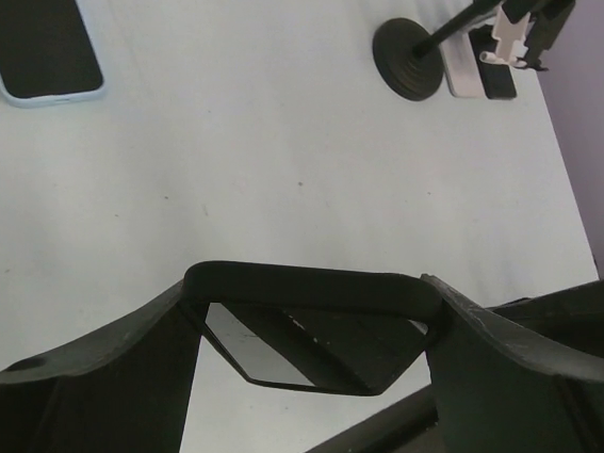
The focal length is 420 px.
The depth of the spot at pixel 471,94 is 596 millimeters.
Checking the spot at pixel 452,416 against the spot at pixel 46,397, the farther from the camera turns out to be the spot at pixel 452,416.
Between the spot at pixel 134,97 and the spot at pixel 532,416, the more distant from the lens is the spot at pixel 134,97.
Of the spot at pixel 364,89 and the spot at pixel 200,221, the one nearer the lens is the spot at pixel 200,221.
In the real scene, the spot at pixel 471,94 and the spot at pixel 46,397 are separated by 643 millimeters, point to point.
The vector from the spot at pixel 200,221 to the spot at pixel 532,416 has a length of 335 millimeters.
